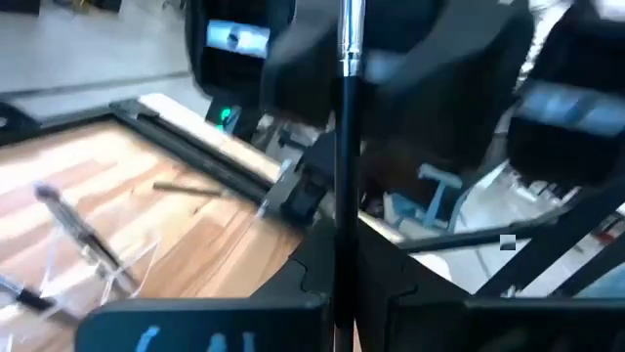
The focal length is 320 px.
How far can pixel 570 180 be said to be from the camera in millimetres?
117

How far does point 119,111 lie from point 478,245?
2.121ft

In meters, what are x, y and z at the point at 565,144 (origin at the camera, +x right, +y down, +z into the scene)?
(0.093, -0.013, 0.116)

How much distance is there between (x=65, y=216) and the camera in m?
0.255

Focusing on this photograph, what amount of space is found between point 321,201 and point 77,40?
322.9 centimetres

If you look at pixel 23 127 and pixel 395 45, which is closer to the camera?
pixel 395 45

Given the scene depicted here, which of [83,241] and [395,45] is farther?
[83,241]

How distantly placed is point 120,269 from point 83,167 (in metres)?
0.184

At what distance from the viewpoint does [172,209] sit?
448 millimetres

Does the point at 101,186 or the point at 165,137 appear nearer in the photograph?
the point at 101,186

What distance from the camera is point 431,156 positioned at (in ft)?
0.321

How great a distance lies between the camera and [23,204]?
34.5cm

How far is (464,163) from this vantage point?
11.2 cm

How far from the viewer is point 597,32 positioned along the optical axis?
104 mm

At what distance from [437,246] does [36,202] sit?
0.551 metres

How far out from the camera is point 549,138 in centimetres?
11.8

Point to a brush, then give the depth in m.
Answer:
(344, 176), 0.081 m

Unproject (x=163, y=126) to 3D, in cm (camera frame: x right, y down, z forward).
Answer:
(-28.1, -9.7, 58.5)
